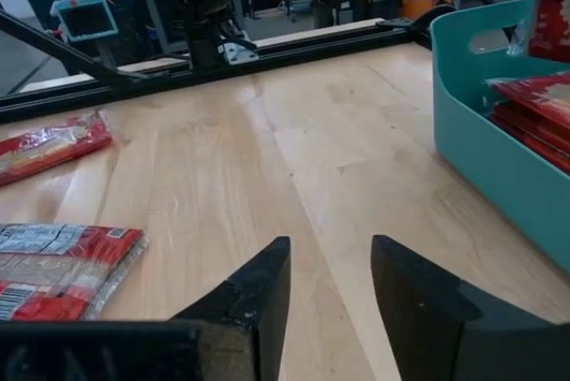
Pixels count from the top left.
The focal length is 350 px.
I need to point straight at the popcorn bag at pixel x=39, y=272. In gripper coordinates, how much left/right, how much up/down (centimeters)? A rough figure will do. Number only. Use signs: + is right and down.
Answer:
[-21, 9]
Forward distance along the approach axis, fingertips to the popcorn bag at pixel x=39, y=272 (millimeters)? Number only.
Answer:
126
